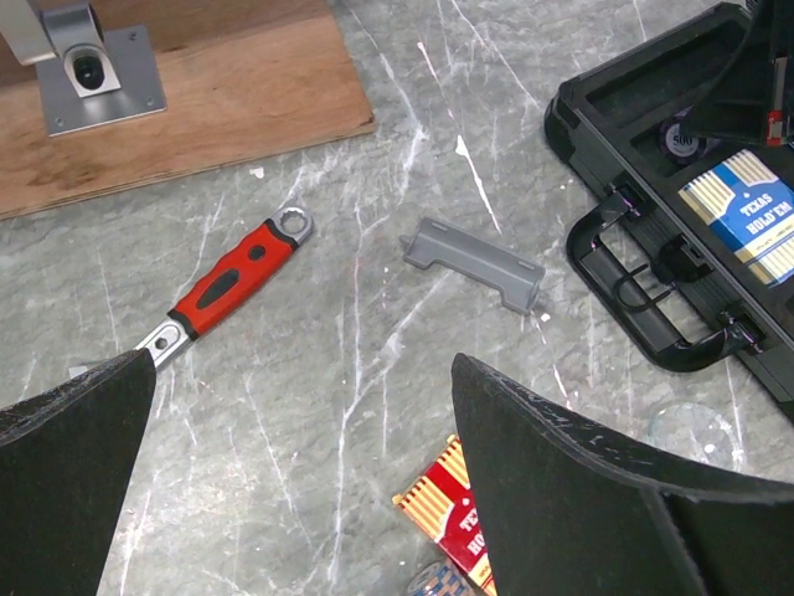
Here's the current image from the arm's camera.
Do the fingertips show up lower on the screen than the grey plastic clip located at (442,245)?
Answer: yes
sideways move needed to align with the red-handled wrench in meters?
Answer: 0.046 m to the left
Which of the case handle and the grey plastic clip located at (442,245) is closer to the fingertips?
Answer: the grey plastic clip
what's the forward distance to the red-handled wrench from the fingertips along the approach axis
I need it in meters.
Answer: about 0.200 m
